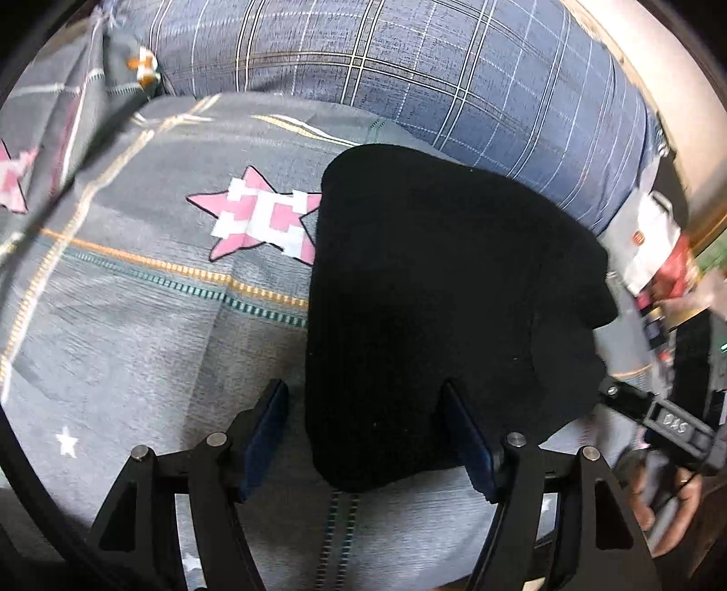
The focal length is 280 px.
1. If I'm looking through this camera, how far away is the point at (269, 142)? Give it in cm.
The camera is 20.5 centimeters from the point at (269, 142).
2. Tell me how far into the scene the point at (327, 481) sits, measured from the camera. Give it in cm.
11.0 centimeters.
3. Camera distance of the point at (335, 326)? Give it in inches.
Approximately 5.2 inches.
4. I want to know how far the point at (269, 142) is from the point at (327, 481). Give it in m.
Around 0.255 meters, point to point.
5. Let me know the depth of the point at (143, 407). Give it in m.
Maybe 0.095 meters.
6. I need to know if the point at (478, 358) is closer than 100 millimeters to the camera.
no
